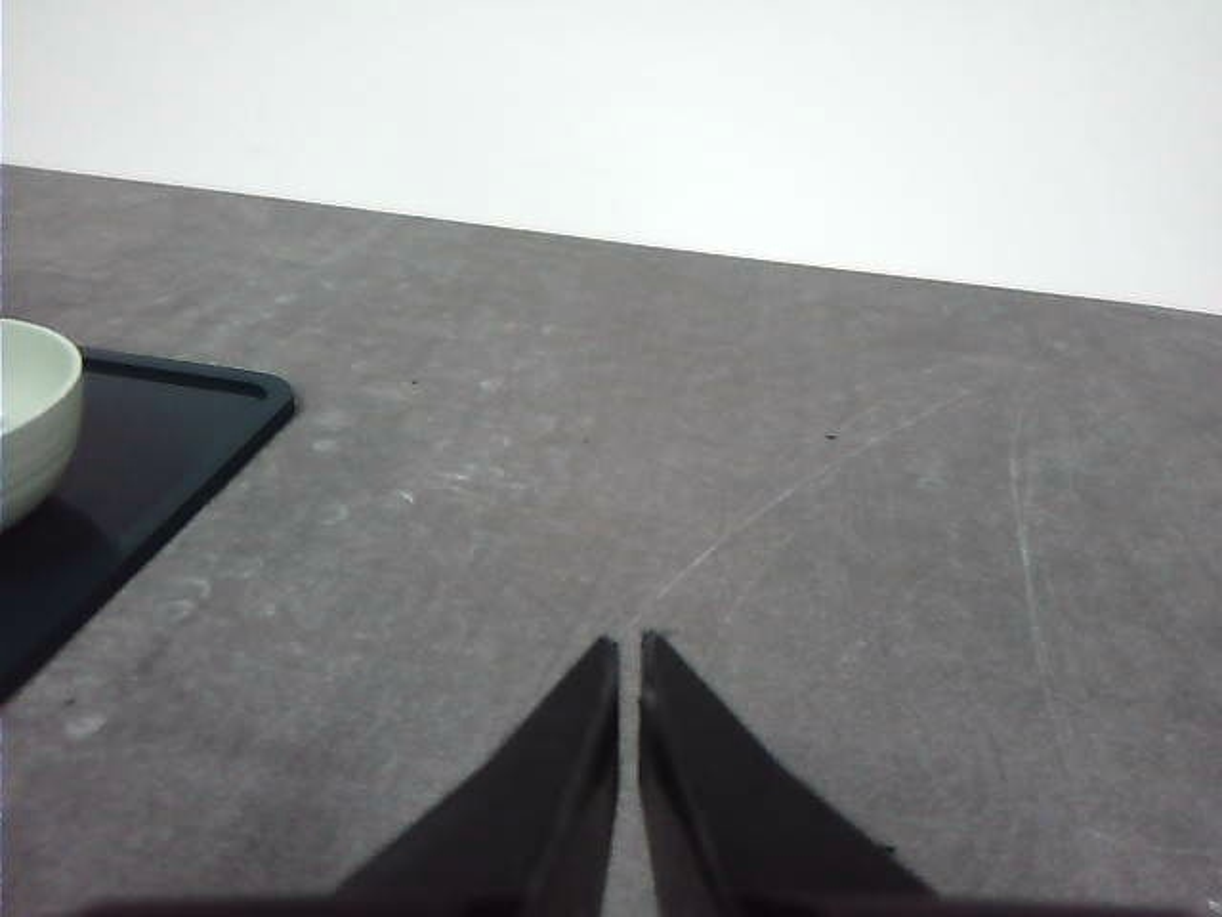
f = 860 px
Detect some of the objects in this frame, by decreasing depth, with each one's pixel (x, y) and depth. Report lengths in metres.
black tray: [159, 438]; 0.389 m
light green bowl: [41, 369]; 0.340 m

